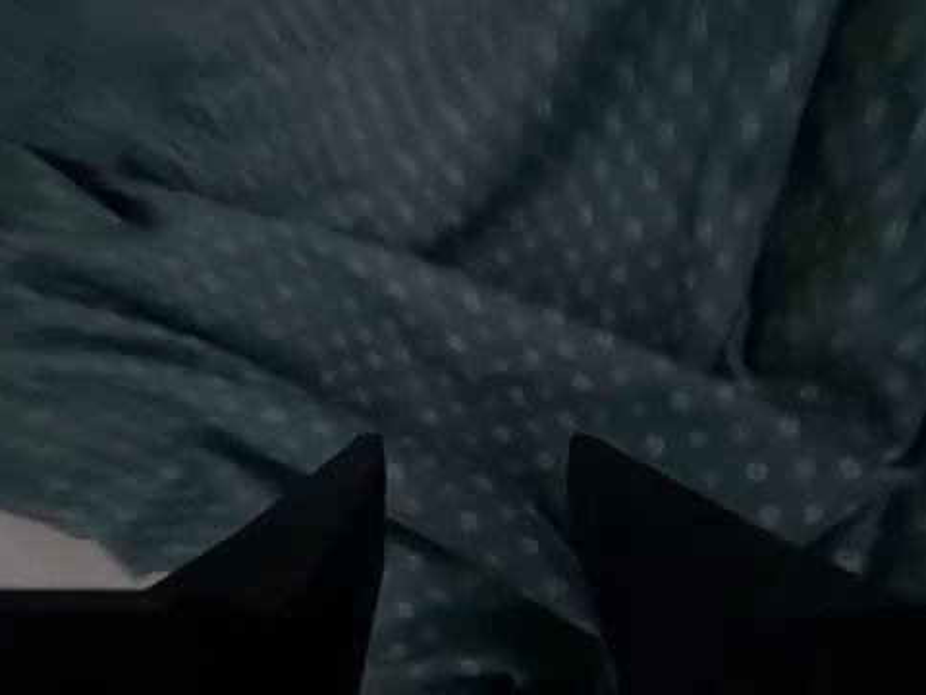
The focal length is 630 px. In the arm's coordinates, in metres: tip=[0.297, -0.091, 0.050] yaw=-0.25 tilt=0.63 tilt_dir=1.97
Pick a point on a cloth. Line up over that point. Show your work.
Cloth: at (523, 222)
Where the gripper would land: (549, 448)
Error right in the picture ≈ -0.007 m
Error up in the picture ≈ 0.064 m
Picture right, in the arm's axes = (cos(yaw), sin(yaw)) = (cos(-0.25), sin(-0.25)) = (0.969, -0.247)
Picture up, in the arm's axes = (-sin(yaw), cos(yaw)) = (0.247, 0.969)
Move = error right * picture right + error up * picture up = -0.007 * (0.969, -0.247) + 0.064 * (0.247, 0.969) = (0.009, 0.064) m
Goal = tip + move = (0.297, -0.091) + (0.009, 0.064) = (0.306, -0.027) m
Distance to move = sqrt(0.009^2 + 0.064^2) = 0.065 m
Lined up before moving (within 0.02 m)? 0.065 >= 0.02, so no
